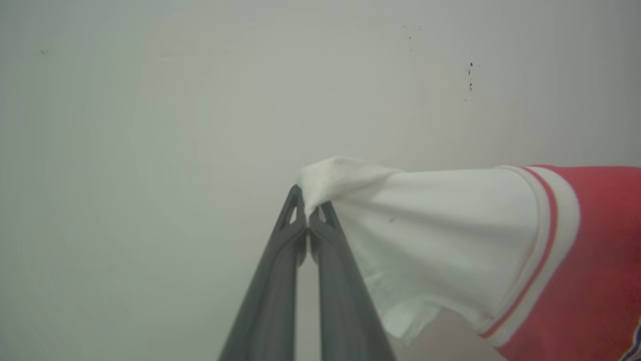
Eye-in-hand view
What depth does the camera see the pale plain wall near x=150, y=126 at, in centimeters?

Maybe 36.4 centimeters.

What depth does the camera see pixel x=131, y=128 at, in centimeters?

Maybe 36.0 centimeters.

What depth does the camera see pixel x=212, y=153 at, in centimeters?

Maybe 37.8 centimeters.

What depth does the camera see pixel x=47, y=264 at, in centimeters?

Maybe 32.3 centimeters.

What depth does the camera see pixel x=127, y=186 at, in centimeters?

Maybe 33.4 centimeters.

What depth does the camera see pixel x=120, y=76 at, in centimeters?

Maybe 35.2 centimeters.

